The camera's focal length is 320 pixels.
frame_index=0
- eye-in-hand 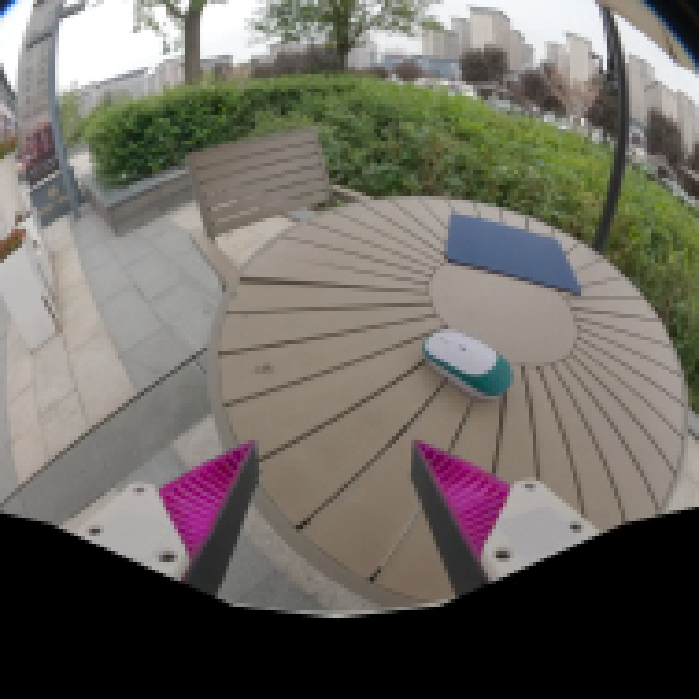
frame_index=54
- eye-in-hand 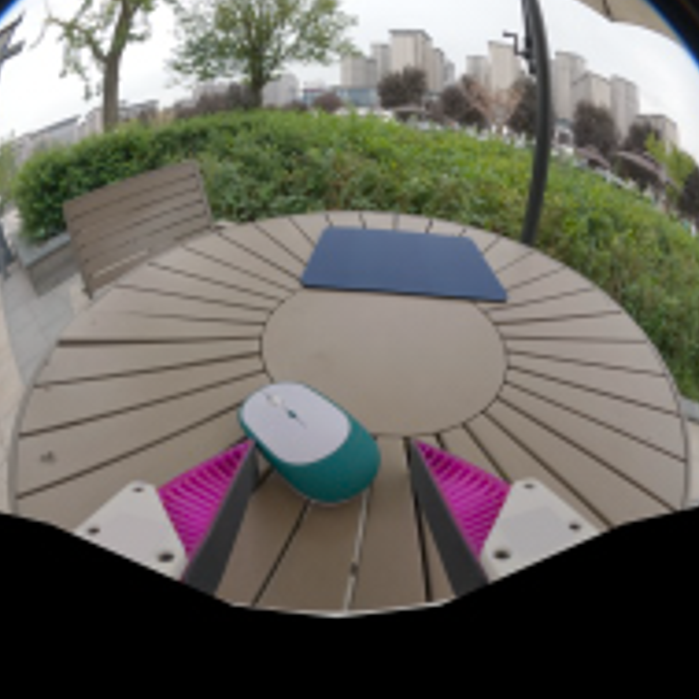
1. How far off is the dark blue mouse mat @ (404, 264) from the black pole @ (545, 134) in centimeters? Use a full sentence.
The segment joining the black pole @ (545, 134) and the dark blue mouse mat @ (404, 264) has a length of 67.7 centimetres.
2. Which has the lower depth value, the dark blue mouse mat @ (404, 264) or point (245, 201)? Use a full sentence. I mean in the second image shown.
Of the two, the dark blue mouse mat @ (404, 264) and point (245, 201), the one nearest the camera is the dark blue mouse mat @ (404, 264).
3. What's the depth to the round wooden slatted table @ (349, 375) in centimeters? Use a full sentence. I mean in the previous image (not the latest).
The round wooden slatted table @ (349, 375) is at a depth of 33.6 centimetres.
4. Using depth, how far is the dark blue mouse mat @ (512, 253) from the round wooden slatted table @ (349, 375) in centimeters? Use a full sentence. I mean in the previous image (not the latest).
The Euclidean distance from the dark blue mouse mat @ (512, 253) to the round wooden slatted table @ (349, 375) measures 40.3 centimetres.
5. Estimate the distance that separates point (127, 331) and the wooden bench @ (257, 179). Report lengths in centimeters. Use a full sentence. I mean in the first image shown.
As the crow flies, point (127, 331) to the wooden bench @ (257, 179) is 109.5 centimetres.
